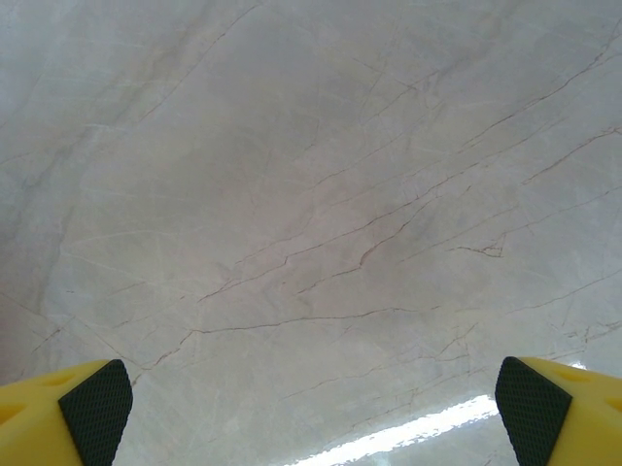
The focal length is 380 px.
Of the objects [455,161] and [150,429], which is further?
[150,429]

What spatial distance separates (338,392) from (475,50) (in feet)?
0.527

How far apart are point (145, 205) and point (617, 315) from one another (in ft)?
0.707

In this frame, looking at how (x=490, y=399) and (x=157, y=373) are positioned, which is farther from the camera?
(x=157, y=373)

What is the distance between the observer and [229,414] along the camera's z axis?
0.187 meters

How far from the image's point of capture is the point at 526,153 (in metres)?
0.155

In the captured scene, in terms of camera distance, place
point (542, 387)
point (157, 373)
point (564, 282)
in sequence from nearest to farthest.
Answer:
1. point (542, 387)
2. point (564, 282)
3. point (157, 373)

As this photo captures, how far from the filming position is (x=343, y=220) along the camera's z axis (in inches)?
6.80

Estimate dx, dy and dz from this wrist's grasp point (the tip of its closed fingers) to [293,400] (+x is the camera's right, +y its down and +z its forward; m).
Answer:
(-0.008, 0.043, 0.086)

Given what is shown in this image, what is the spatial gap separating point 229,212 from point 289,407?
97mm

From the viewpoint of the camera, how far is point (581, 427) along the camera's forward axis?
6.5cm

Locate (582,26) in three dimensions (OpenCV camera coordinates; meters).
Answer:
(0.109, -0.082, 0.150)

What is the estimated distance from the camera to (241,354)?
0.185 metres

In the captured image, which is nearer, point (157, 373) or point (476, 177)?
point (476, 177)

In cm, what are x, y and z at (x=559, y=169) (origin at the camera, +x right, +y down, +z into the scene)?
(10.2, -2.6, 15.2)

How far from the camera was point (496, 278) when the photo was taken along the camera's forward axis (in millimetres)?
158

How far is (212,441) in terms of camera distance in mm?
189

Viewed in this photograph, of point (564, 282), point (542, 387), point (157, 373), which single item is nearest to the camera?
point (542, 387)

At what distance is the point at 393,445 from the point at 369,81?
16.3 centimetres

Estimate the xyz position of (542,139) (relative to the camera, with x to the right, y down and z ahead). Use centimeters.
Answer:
(9.6, -3.9, 15.3)

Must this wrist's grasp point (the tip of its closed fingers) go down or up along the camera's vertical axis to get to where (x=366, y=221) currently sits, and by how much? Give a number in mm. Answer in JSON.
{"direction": "up", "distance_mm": 41}

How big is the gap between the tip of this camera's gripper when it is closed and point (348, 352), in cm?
8.4

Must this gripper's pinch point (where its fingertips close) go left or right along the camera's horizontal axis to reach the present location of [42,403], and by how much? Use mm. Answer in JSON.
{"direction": "left", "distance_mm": 49}

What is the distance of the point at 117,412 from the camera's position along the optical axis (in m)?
0.088

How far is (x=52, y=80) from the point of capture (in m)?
0.208

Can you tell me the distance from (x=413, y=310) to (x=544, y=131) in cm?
9.1
